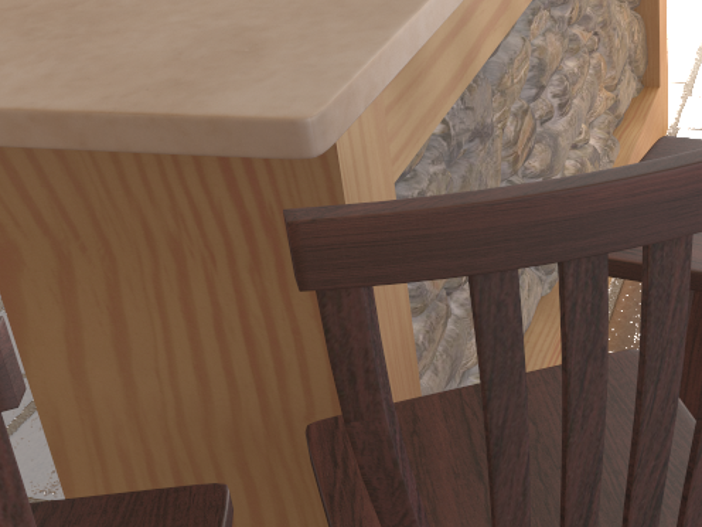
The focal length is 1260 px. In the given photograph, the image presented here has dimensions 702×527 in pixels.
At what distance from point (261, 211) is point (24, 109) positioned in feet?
1.46

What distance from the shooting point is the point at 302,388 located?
1.68m

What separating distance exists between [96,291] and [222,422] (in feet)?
0.81

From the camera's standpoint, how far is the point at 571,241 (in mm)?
752

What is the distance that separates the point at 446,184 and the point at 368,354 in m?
1.23

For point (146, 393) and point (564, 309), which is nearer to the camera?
point (564, 309)

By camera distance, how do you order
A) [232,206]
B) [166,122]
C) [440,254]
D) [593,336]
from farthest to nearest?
[232,206] > [166,122] > [593,336] > [440,254]

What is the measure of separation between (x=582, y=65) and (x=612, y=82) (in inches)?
16.3

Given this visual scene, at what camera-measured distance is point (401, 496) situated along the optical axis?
875mm

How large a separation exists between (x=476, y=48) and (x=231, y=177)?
582mm

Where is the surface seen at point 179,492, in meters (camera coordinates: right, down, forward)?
(-0.17, 0.23, 1.29)

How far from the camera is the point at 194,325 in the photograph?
5.53ft

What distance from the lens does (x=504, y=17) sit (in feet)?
6.88

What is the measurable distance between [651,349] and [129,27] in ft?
2.41

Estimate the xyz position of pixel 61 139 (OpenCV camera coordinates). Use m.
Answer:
(-0.26, -0.11, 1.16)

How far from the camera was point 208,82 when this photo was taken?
3.80 feet

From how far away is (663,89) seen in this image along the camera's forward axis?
3823 mm

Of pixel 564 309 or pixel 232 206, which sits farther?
pixel 232 206

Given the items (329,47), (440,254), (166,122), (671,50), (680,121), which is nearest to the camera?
(440,254)

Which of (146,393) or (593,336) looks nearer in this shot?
(593,336)

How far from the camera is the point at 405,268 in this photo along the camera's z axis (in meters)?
0.76

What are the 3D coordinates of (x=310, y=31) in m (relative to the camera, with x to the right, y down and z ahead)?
(-0.04, -0.23, 1.25)

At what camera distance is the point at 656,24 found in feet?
12.1
